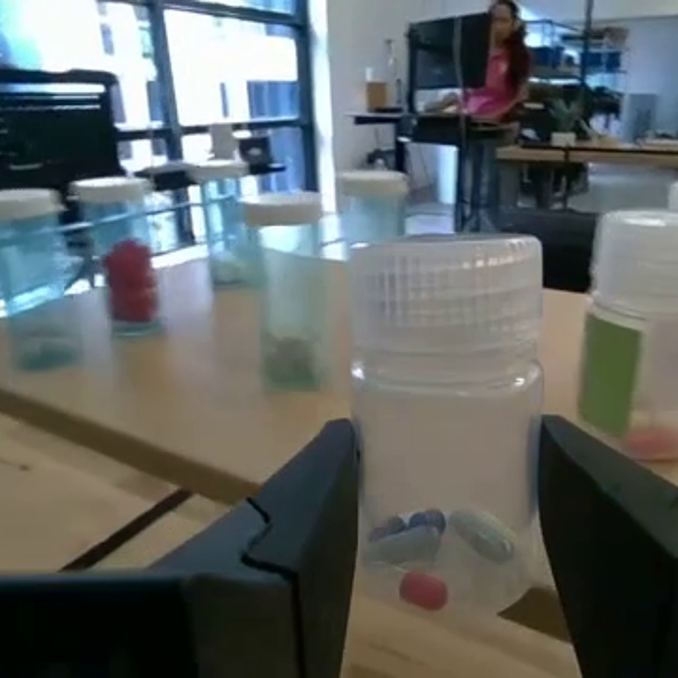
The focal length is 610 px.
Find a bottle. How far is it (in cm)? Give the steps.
Location: (445, 290)
Opposite edges: (355, 424), (539, 424)
Size in pixels = 539 − 355 = 184 px
Real size ≈ 3.0 cm
Distance = focal length × real size ÷ size in pixels = 610 × 3.0 ÷ 184 = 9.9 cm
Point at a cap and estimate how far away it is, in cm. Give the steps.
Location: (274, 208)
Opposite edges: (243, 209), (321, 209)
Size in pixels = 321 − 243 = 78 px
Real size ≈ 2.3 cm
Distance = focal length × real size ÷ size in pixels = 610 × 2.3 ÷ 78 = 18.0 cm
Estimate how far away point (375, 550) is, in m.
0.106
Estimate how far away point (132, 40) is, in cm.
376.4
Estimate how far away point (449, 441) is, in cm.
9.6
